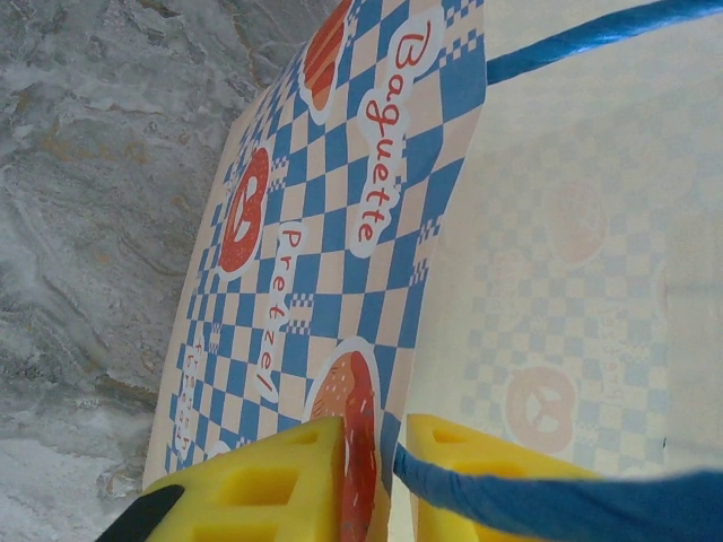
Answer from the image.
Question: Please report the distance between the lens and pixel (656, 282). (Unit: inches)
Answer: About 9.0 inches.

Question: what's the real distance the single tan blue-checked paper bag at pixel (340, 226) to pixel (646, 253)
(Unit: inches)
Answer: About 7.6 inches.

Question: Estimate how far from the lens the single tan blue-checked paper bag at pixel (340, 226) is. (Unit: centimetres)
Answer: About 11.9 centimetres.

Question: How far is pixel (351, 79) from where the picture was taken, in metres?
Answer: About 0.126 metres.

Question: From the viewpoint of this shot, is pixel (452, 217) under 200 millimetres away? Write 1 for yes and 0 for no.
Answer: 0

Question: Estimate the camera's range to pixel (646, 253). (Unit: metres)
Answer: About 0.234 metres.

